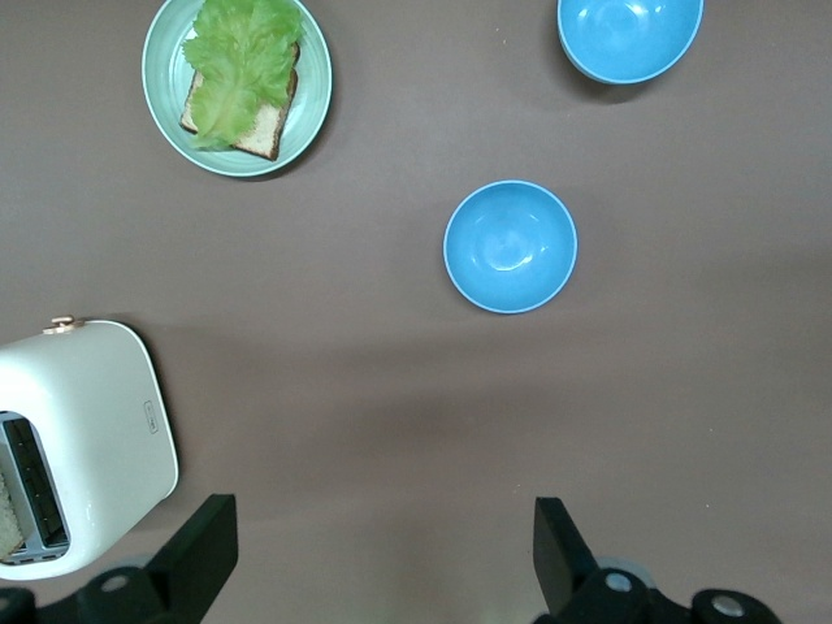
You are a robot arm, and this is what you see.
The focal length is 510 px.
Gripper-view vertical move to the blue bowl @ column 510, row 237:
Up.
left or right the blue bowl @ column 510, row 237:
Right.
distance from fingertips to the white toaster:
42.7 centimeters.
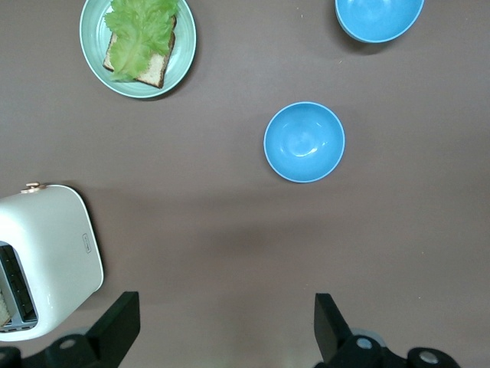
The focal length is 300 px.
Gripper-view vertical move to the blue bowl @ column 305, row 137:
Up.
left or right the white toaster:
Left.
